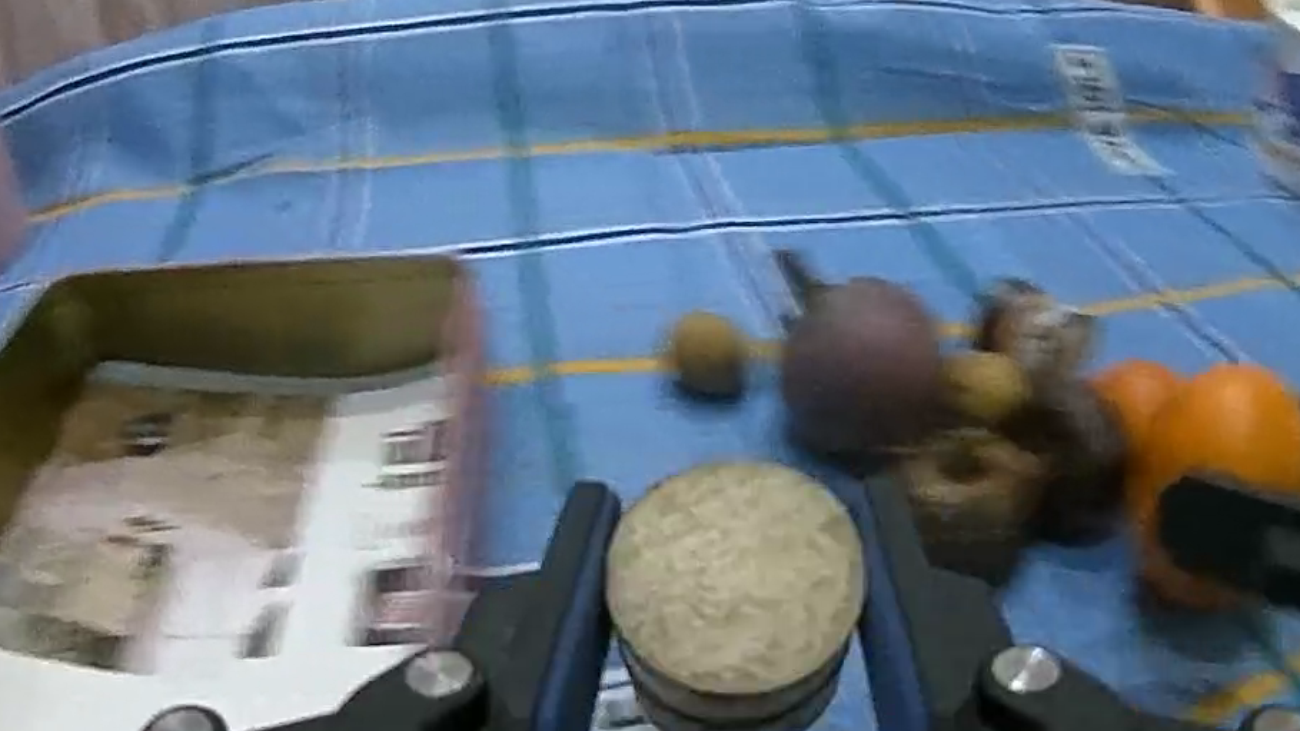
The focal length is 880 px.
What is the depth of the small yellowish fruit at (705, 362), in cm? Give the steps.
Real span ~ 2.6 cm
Opposite edges: (696, 401), (717, 315)
Span in pixels = sqrt((717 - 696)**2 + (401 - 315)**2) = 89 px
Depth = focal length * real span / span in pixels = 880 * 2.6 / 89 = 25.7 cm
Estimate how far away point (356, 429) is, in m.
0.234
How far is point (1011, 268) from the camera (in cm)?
33.1
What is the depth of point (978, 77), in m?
0.441
